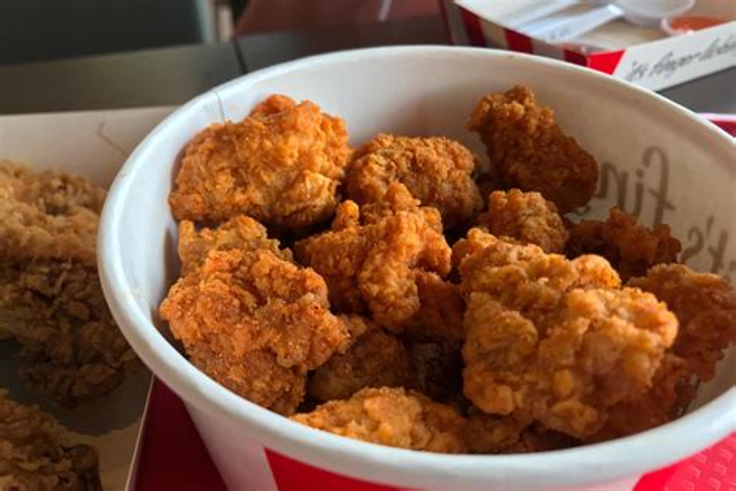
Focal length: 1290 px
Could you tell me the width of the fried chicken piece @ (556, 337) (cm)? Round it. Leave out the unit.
4
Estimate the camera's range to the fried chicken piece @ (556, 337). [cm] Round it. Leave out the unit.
30
